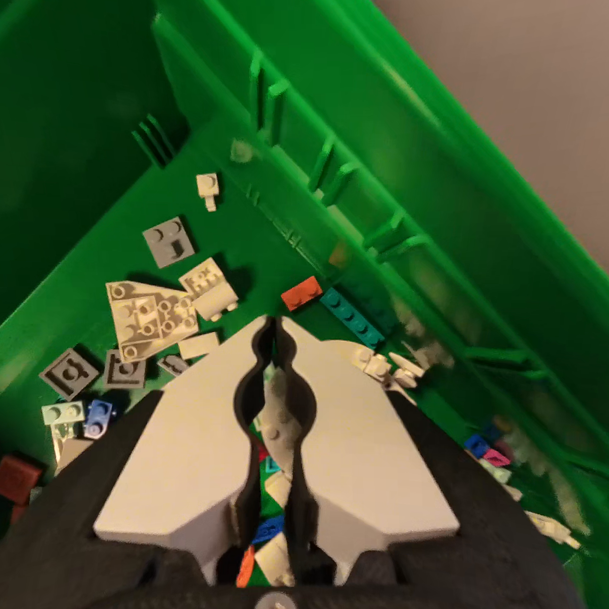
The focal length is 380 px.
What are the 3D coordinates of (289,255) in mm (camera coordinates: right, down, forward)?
(-7, -20, 167)

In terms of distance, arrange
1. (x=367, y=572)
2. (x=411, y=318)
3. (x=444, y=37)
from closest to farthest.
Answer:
1. (x=367, y=572)
2. (x=411, y=318)
3. (x=444, y=37)

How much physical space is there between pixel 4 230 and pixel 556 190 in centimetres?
21.8

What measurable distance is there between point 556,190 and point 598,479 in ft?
0.41

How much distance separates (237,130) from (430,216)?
0.233 ft

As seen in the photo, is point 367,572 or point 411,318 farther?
point 411,318

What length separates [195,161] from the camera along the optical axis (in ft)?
0.54

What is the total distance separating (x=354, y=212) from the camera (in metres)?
0.11

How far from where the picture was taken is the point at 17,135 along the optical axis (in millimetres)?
104

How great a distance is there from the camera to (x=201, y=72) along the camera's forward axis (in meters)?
0.12

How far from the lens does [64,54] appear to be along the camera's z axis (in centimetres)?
10.1

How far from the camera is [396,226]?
97 millimetres

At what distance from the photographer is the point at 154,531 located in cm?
5.8

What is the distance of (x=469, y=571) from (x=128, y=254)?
0.16 metres

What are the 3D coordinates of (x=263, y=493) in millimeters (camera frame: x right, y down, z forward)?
(-19, 84, 157)

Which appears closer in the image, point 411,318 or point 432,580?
point 432,580

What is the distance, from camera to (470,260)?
0.09m

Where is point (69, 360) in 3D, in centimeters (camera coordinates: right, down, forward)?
(-9.7, 2.3, 14.8)

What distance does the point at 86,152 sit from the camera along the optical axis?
128mm

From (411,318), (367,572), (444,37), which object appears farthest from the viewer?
(444,37)

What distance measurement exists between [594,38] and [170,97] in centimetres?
17.9

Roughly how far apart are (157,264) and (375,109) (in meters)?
0.11
